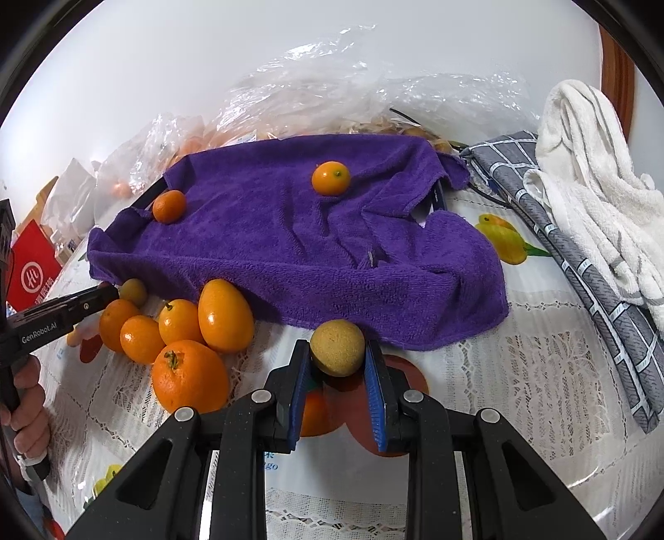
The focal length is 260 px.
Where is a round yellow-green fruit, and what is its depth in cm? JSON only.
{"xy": [337, 347], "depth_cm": 10.9}
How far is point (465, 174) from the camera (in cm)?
22.5
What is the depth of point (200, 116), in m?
0.325
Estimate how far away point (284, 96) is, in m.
0.277
